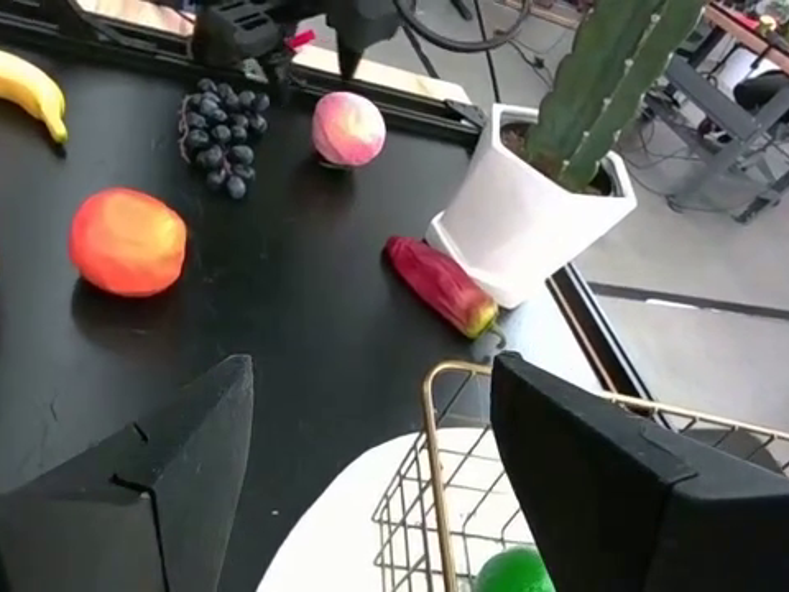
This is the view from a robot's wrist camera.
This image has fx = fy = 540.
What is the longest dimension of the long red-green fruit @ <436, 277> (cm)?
12 centimeters or so.

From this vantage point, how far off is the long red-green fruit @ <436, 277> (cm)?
It's roughly 47 centimeters from the lens.

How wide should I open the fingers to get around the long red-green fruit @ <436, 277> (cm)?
It measures about 4 centimeters.

